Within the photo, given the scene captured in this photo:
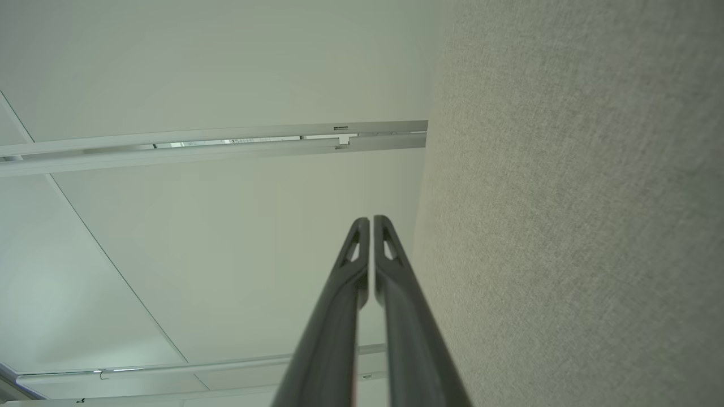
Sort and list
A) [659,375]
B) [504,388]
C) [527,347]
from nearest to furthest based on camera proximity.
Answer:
[659,375], [527,347], [504,388]

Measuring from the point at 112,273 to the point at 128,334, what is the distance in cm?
31.8

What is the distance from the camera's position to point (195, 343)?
3.459 ft

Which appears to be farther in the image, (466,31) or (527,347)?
(466,31)

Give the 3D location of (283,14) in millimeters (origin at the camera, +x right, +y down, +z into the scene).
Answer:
(-159, -386, 566)

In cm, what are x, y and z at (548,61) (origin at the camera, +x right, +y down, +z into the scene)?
(10.9, -8.2, 15.9)

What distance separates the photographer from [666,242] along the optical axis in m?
0.105

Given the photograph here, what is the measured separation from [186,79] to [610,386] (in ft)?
2.546

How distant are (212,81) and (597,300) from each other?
28.48 inches

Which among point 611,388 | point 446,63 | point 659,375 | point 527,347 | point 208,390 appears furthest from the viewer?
point 208,390

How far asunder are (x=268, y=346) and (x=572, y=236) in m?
1.228

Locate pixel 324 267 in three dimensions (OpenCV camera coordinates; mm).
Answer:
(-120, 219, 939)

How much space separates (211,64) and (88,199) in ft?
1.600

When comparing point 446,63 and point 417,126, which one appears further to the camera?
point 417,126

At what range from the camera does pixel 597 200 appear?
0.134 metres

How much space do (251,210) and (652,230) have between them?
0.793 m

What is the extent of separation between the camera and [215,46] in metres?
0.575

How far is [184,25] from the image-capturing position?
1.793 feet

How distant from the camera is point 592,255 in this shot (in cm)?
13.8

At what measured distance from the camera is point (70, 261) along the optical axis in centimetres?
77.8

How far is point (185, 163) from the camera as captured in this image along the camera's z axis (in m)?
0.683

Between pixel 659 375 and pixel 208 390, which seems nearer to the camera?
pixel 659 375

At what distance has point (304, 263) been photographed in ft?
2.999
